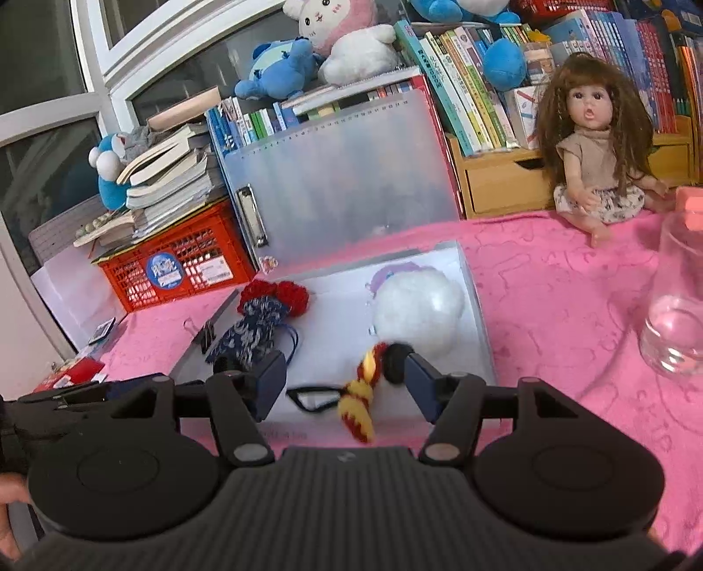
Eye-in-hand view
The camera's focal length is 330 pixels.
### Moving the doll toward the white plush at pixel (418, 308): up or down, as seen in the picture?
Down.

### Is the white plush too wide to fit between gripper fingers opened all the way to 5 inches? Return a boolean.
False

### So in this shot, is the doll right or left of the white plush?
Right.

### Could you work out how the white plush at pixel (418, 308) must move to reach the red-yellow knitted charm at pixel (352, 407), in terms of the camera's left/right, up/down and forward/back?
Left: 2.0 inches / down: 2.0 inches / back: 2.9 inches.

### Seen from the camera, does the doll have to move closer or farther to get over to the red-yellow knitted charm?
Closer.

